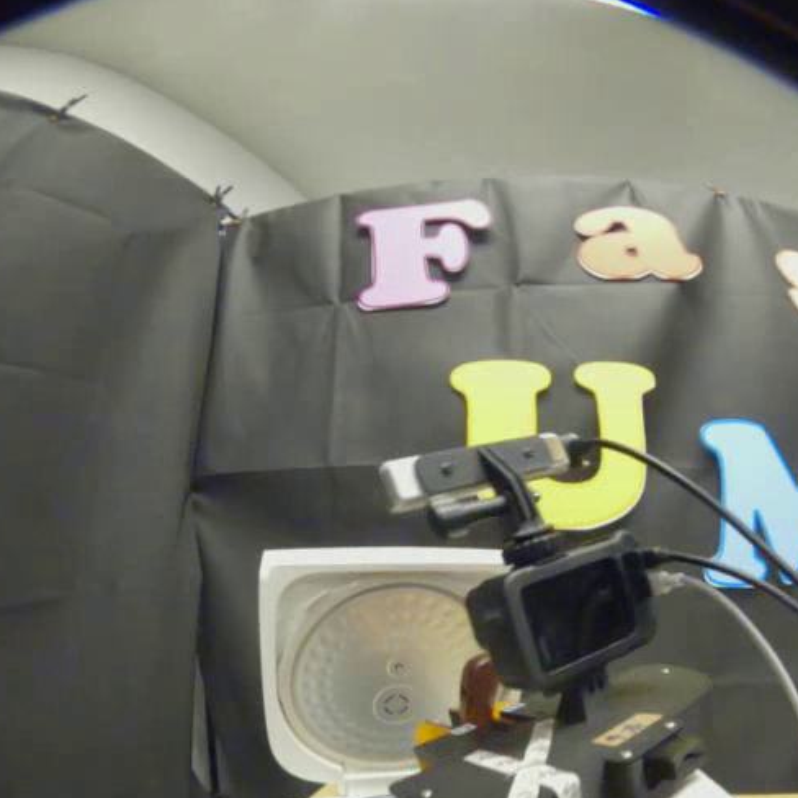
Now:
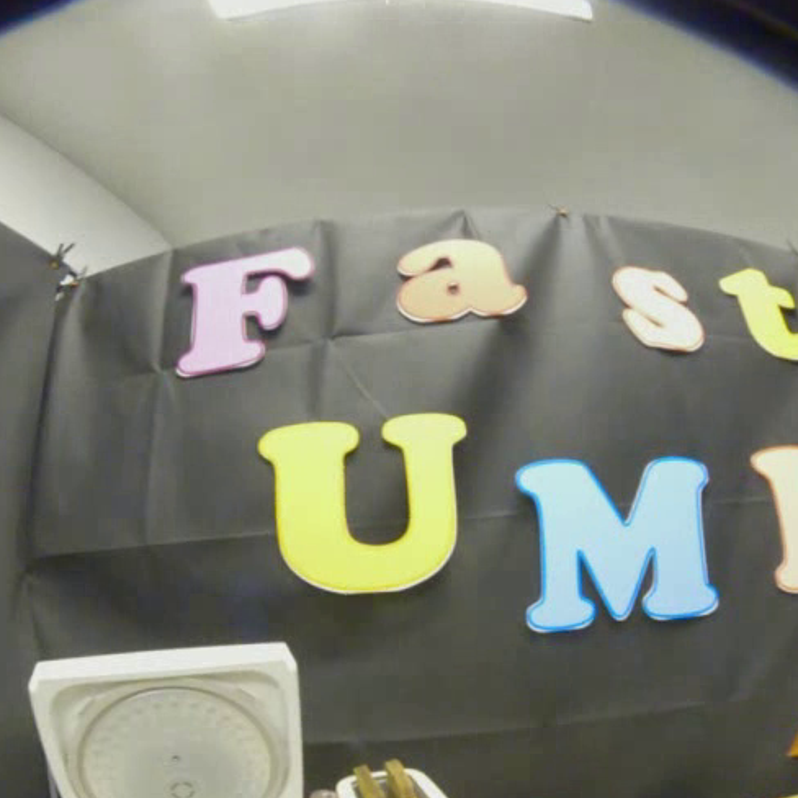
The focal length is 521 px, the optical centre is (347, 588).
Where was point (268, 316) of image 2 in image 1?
[451, 260]
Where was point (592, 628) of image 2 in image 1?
[762, 589]
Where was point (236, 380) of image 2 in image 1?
[421, 316]
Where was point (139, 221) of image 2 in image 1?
[280, 179]
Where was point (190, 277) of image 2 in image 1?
[365, 219]
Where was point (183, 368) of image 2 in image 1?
[366, 302]
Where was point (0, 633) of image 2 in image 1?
[165, 548]
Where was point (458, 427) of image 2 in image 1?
[648, 378]
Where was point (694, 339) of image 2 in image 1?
out of view
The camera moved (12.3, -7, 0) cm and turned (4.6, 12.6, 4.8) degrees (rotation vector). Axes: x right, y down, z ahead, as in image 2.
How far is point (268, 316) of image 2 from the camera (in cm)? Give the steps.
In image 1: (451, 260)
Lens distortion: too large to triangulate
Estimated depth ≈ 96.0 cm
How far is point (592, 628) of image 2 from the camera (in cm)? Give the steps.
In image 1: (762, 589)
Lens distortion: too large to triangulate
Estimated depth ≈ 84.0 cm
